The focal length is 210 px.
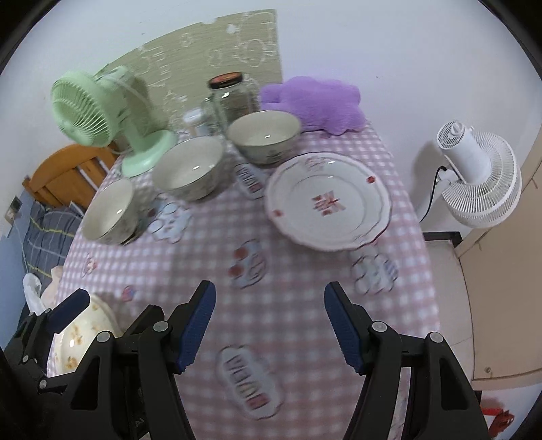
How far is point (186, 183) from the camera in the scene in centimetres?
32.9

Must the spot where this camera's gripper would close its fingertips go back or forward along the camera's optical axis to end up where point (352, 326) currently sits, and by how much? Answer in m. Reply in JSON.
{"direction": "back", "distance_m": 0.056}

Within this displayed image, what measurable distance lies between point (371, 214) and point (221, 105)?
33.6 centimetres

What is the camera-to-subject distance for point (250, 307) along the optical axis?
0.766 feet

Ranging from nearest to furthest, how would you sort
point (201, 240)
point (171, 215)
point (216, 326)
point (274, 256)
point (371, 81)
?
point (216, 326) → point (274, 256) → point (201, 240) → point (171, 215) → point (371, 81)

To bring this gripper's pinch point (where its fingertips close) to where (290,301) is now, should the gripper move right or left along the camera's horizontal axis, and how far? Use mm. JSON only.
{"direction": "right", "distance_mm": 24}

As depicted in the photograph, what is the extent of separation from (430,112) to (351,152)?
13.57 inches

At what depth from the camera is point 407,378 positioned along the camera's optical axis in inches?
6.17

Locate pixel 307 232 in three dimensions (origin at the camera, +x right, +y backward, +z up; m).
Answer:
(0.049, -0.267, 0.000)

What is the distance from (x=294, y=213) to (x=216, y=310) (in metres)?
0.165

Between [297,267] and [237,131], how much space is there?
25.0 cm

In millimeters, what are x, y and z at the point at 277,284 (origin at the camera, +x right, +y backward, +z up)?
(10, -244, -62)

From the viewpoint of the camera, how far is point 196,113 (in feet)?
1.224

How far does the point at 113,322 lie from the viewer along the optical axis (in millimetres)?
196

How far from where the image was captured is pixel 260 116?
34.4 cm

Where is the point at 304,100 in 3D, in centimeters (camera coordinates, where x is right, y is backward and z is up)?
(6.9, -34.6, 25.9)

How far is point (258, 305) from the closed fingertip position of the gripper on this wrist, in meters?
0.116

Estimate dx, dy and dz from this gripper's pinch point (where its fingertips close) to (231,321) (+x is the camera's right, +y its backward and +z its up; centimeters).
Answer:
(-4.5, -9.7, -6.8)

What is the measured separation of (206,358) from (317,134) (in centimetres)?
43.6

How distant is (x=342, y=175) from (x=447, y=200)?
0.378m

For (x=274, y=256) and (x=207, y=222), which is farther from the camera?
(x=207, y=222)

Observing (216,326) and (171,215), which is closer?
(216,326)

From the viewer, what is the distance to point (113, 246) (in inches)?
12.16

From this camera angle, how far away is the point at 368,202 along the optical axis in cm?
27.6

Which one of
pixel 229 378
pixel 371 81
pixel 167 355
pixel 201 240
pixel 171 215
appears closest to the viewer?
pixel 167 355

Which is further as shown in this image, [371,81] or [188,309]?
[371,81]

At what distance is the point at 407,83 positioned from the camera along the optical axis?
1.084 ft
